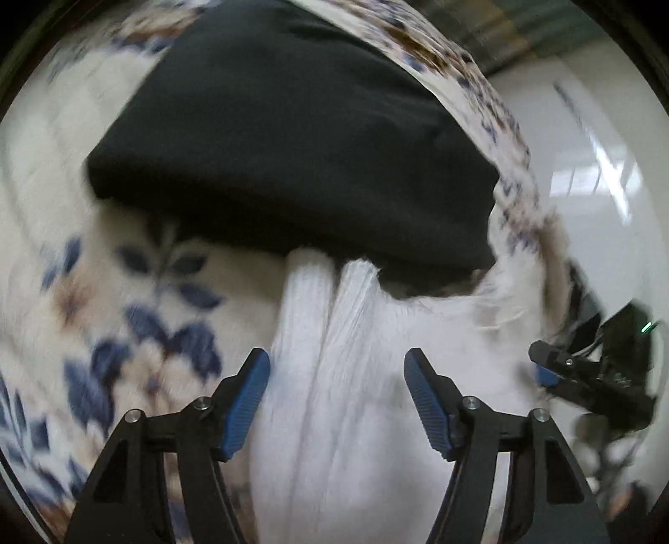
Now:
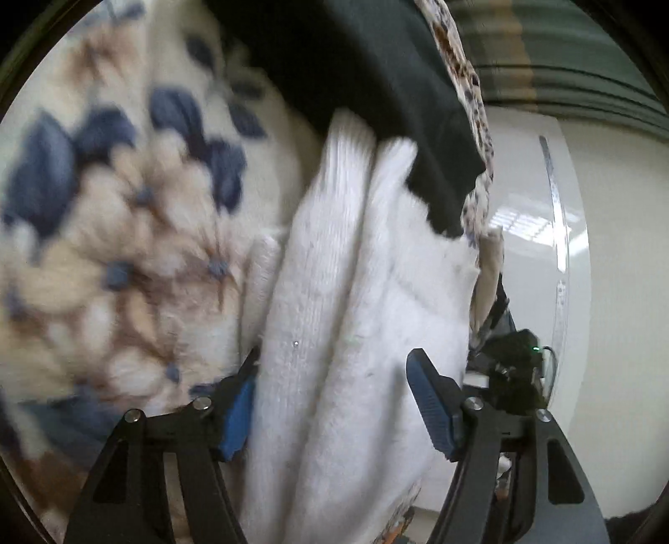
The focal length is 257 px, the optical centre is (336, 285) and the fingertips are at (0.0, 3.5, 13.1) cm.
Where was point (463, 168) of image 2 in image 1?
[470, 190]
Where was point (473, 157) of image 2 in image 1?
[479, 167]
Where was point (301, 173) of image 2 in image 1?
[269, 308]
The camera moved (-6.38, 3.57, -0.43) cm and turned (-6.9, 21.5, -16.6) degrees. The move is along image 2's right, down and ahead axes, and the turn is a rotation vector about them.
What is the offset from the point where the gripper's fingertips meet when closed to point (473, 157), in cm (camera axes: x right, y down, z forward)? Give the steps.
In image 1: (479, 167)
Lens distortion: too large to triangulate
Depth ≈ 20.7 cm
Right of the camera ≈ 13.8 cm
Down from the camera ≈ -12.9 cm
Offset = (right, down, depth) - fingertips = (13.8, -12.9, 20.7) - (0.0, 3.5, 13.1) = (13.8, -16.4, 7.6) cm
Between the fingers? no
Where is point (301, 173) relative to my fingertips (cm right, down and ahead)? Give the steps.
In image 1: (269, 308)
Lens distortion: small
With the camera's turn undone = (269, 308) rotated by (6.9, -21.5, 16.6) degrees = (150, 238)
Shift in x = 150 - 301 = -151 px
Pixels from centre = 150 - 336 = -186 px
Depth = (focal length · move right - pixels from centre · move ahead) / shift = (257 · (-6.38) - (-186) · (-0.43)) / (-151) = (-1639.66 - 79.98) / (-151) = -1719.64 / (-151) = 11.4 cm
Right of the camera ≈ -1.7 cm
Down from the camera ≈ -5.4 cm
Offset = (right, down, depth) - fingertips = (-1.7, -5.4, 11.4) - (0.0, 3.5, 13.1) = (-1.7, -8.9, -1.7) cm
Between the fingers? no
